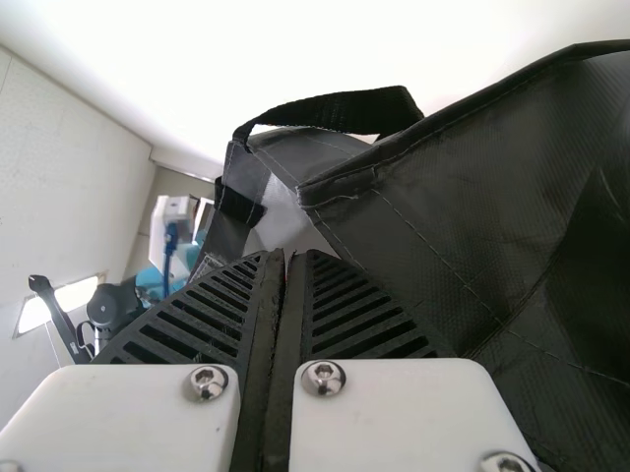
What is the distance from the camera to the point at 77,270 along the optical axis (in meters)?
2.884

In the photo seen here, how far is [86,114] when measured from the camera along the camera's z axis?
2.552m

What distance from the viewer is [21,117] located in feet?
6.843

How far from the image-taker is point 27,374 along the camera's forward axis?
2.626m

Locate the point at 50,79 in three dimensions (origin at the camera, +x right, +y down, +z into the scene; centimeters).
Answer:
(-152.2, -89.9, 219.7)

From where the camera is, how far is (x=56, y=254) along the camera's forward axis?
8.633 feet

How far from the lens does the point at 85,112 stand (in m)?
2.539

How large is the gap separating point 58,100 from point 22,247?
0.915m

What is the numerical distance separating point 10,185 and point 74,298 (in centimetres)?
101.2

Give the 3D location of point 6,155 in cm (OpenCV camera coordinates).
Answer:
(-166.8, -42.9, 206.3)

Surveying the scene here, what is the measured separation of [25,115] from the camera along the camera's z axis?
2.108m

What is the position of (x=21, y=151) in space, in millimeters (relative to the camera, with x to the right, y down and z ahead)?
(-1650, -468, 2143)

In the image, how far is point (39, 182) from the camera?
2.330 m

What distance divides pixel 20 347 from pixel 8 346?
100 mm

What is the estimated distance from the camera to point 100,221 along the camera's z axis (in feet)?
9.921

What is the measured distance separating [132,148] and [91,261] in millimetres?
966
